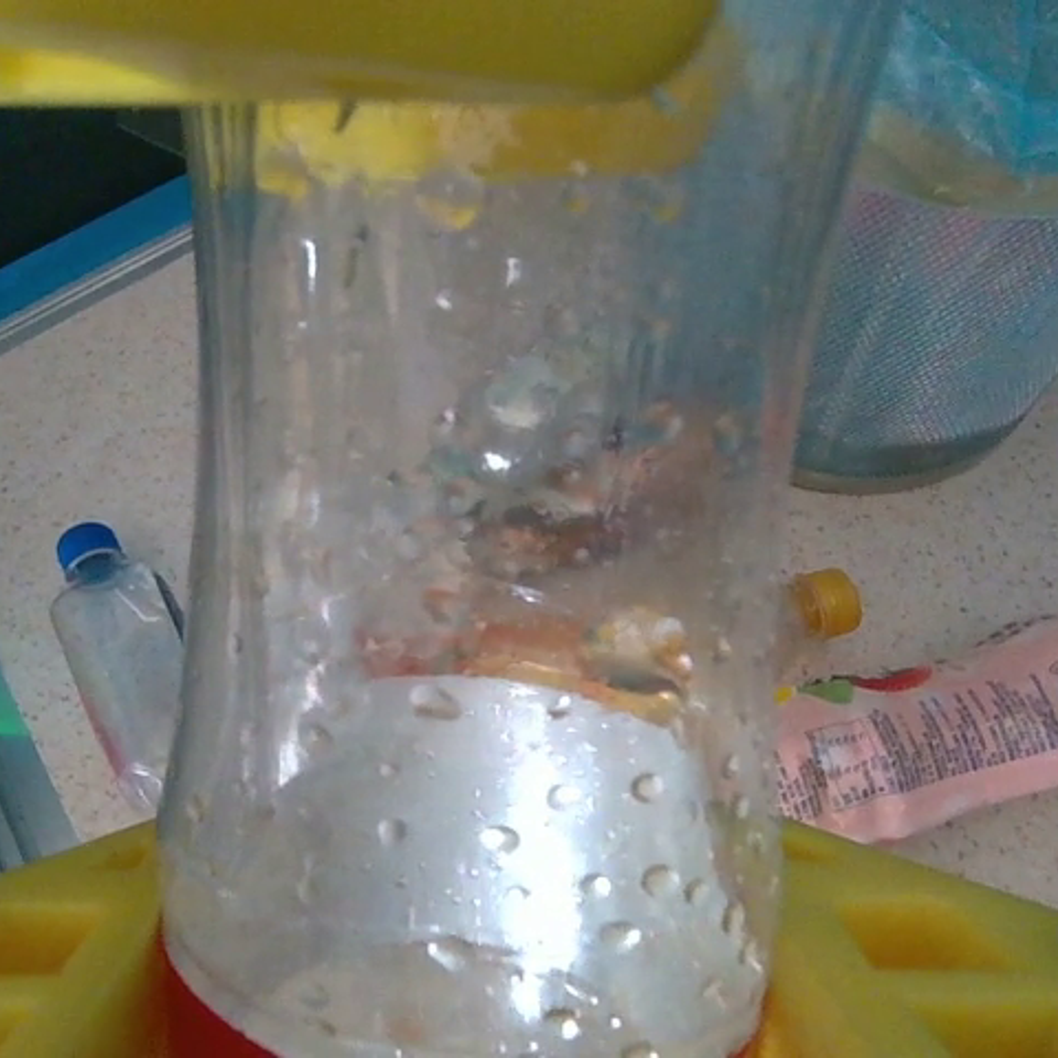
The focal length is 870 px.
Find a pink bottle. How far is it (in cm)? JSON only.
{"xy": [968, 728], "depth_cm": 32.1}
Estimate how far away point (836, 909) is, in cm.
6.9
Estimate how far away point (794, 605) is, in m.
0.38
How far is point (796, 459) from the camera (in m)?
0.43
